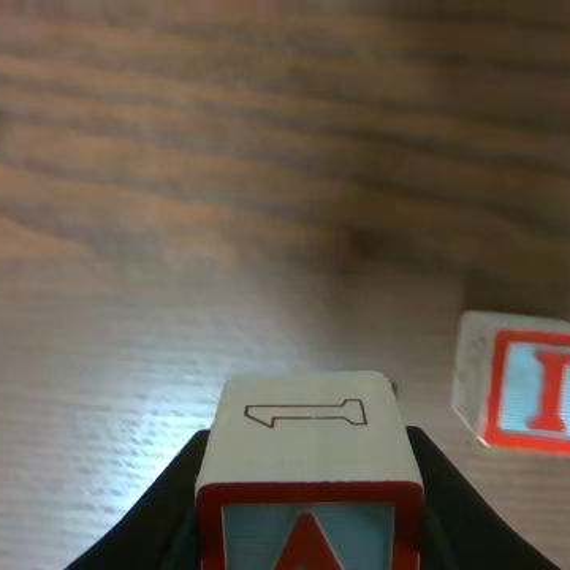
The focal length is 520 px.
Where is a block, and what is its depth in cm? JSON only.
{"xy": [309, 493], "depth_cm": 6.6}
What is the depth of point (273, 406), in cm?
8.4
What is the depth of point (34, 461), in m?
0.16
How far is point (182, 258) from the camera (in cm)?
15.8
